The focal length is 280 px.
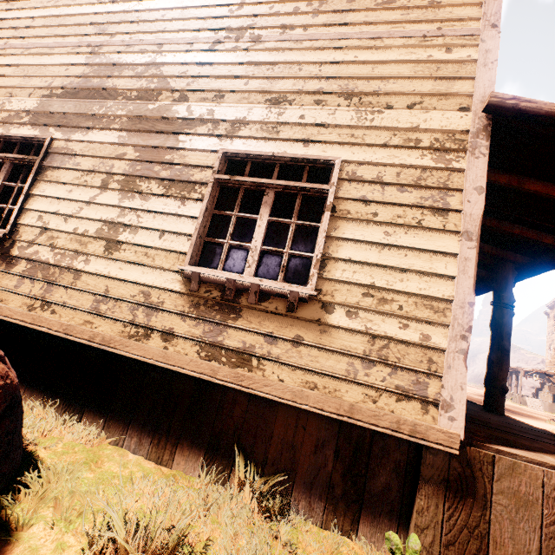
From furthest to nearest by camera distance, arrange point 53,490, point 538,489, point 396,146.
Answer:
point 396,146, point 538,489, point 53,490

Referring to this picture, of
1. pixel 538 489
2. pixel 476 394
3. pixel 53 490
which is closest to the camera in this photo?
pixel 53 490

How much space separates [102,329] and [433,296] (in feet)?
11.0

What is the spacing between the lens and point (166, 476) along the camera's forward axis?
98.6 inches

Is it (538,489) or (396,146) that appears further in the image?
(396,146)

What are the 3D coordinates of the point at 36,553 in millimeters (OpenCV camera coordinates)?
(-1330, 1527, 1534)

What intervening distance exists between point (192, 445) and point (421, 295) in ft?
8.37

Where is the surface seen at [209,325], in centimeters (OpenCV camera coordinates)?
(-69, 48, 279)

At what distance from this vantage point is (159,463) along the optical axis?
268 cm

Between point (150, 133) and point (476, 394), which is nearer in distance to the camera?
point (150, 133)

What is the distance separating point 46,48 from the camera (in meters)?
4.43

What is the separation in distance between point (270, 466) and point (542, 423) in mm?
20187

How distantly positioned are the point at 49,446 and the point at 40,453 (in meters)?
0.12

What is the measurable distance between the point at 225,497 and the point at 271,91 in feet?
13.8

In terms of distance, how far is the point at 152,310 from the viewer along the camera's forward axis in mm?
2963

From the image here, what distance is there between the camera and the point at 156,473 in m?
2.54

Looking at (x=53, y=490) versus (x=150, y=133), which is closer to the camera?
(x=53, y=490)

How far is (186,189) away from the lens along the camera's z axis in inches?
128

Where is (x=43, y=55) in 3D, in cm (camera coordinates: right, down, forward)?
(-372, -354, 441)

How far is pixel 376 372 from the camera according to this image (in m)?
2.39

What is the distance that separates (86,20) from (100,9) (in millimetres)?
274

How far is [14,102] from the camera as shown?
424 centimetres

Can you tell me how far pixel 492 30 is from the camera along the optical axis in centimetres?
292
